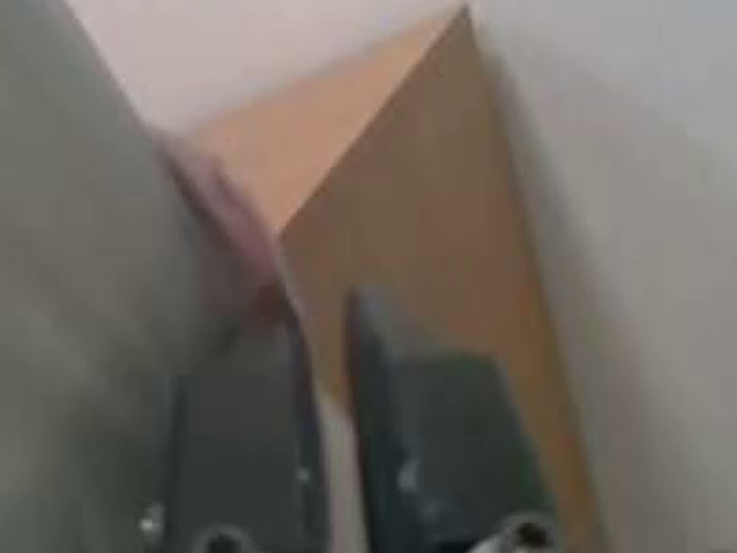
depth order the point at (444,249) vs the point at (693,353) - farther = The point at (693,353)
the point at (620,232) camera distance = 0.602 m
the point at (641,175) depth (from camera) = 0.585 m
